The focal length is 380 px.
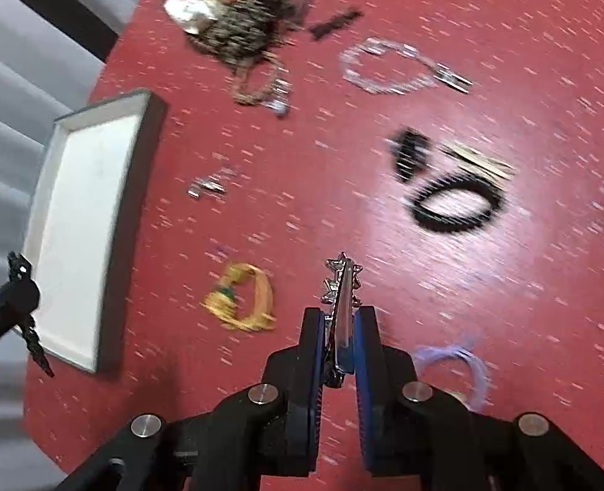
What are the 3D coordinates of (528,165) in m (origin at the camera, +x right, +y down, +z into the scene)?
(0.163, -0.057, 0.236)

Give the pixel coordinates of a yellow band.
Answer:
(240, 297)

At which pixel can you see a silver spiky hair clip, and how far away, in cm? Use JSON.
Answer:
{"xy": [342, 290], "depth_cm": 13.6}

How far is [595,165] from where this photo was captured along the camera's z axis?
0.706 ft

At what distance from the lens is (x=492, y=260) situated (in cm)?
23.6

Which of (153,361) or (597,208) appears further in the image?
(153,361)

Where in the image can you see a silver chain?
(395,67)

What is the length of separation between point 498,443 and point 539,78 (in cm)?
29.6

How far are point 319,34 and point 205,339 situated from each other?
0.301 meters

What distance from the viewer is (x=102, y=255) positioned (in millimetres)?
375

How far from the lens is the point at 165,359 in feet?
1.051

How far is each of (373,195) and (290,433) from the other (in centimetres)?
22.9

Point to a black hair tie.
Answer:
(460, 201)

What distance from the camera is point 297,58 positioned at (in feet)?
1.098

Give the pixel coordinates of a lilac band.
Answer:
(450, 368)

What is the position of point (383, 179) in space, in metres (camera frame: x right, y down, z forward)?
(0.061, -0.049, 0.277)

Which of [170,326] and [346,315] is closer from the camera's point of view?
[346,315]

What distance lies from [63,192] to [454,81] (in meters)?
0.478

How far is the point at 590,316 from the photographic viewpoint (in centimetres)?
20.0

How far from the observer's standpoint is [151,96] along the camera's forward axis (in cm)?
36.1

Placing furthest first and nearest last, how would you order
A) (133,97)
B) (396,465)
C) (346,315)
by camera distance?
1. (133,97)
2. (346,315)
3. (396,465)

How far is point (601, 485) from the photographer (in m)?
0.039
